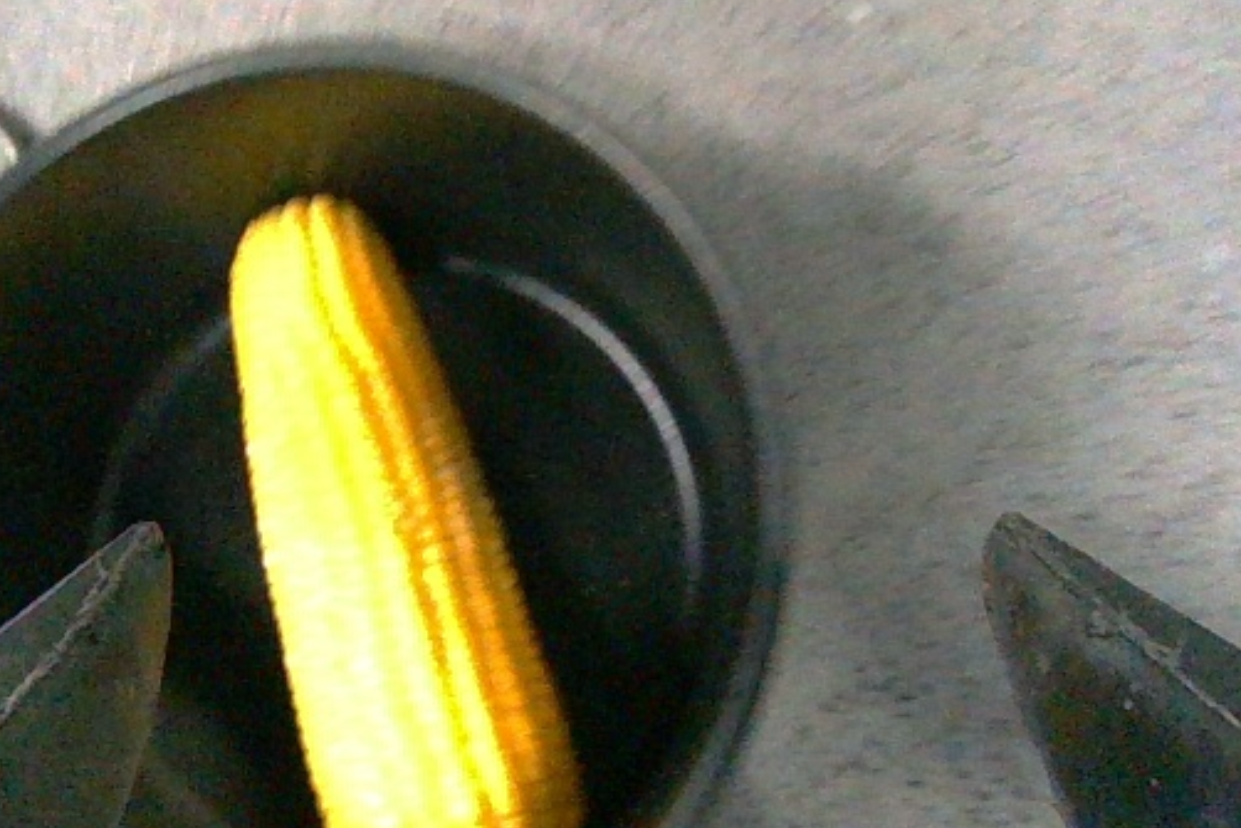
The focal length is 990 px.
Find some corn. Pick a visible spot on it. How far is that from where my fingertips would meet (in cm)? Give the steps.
Where the fingertips would meet: pixel (570, 546), depth: about 10.0 cm
Corn: pixel (433, 735), depth: about 17.5 cm
Ahead = object depth - fingertip depth = 17.5 - 10.0 = 7.5 cm
Right of the fingertips: about -1.8 cm
Down from the fingertips: about 5.1 cm
Total distance = sqrt(ahead^2 + right^2 + down^2) = sqrt(7.5^2 + (-1.8)^2 + 5.1^2) = 9.2 cm
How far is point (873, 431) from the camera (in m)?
0.23
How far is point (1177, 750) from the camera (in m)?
0.07
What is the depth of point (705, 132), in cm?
26.8
